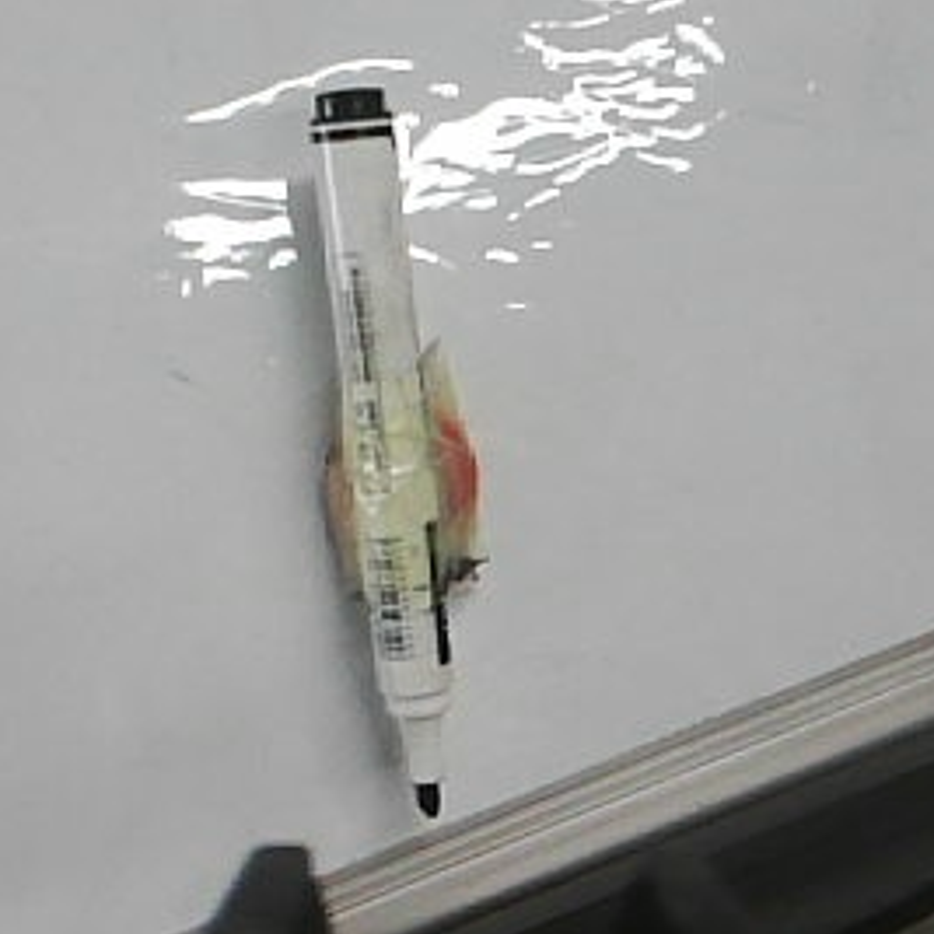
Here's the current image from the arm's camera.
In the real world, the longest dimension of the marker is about five inches.
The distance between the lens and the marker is twelve inches.
